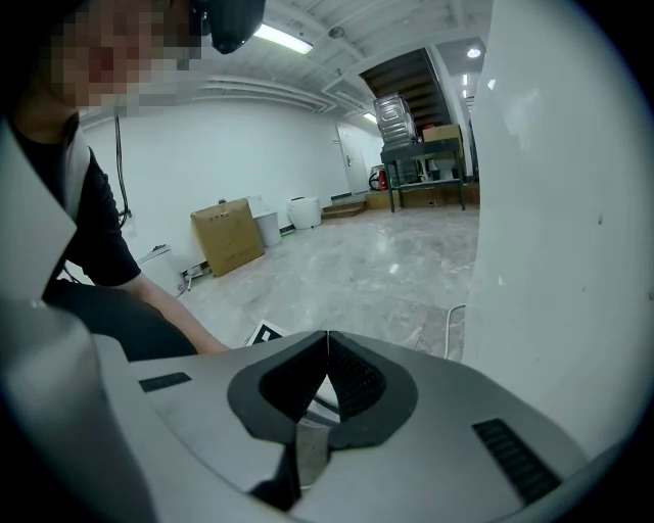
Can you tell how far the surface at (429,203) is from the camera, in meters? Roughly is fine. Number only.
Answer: 2.11
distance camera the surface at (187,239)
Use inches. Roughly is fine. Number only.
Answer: 67
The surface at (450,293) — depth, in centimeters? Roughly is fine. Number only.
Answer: 49
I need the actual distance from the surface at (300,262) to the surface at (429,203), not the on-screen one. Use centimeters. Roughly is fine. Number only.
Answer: 221
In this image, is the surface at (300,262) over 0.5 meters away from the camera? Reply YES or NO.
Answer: YES
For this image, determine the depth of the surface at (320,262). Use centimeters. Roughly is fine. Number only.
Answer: 110
